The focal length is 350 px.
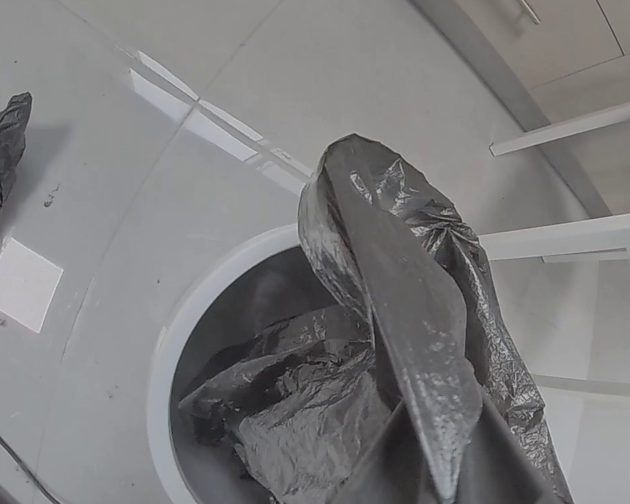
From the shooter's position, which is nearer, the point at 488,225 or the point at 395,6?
the point at 395,6

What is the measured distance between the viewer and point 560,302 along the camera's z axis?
80.8 cm

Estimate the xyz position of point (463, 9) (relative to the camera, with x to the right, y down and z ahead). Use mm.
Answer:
(242, -446, 494)

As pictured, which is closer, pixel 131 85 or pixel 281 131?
pixel 131 85

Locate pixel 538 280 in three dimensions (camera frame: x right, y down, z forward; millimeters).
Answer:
(552, 87, 753)

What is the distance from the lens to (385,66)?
55.0cm

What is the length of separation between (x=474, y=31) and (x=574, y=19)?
0.213 m

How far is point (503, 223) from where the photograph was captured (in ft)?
2.268

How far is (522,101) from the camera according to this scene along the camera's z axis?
655 millimetres

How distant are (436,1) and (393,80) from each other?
8.26 inches

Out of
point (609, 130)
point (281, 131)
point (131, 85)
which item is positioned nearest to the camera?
point (131, 85)

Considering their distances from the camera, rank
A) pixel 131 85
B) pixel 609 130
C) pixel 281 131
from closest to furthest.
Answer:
1. pixel 131 85
2. pixel 281 131
3. pixel 609 130

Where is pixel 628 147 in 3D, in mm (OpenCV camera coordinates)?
(710, -234, 552)

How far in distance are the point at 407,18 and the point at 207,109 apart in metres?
0.445

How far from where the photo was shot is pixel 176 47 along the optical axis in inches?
15.77

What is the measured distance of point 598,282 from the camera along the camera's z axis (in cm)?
95.5

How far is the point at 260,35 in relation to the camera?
1.473ft

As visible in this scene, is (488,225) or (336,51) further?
(488,225)

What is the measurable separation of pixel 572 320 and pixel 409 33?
0.925 meters

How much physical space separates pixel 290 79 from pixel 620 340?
1.197 metres

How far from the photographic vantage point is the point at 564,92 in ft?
1.743

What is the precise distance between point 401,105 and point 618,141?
538 millimetres

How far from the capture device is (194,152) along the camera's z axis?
1.370 ft
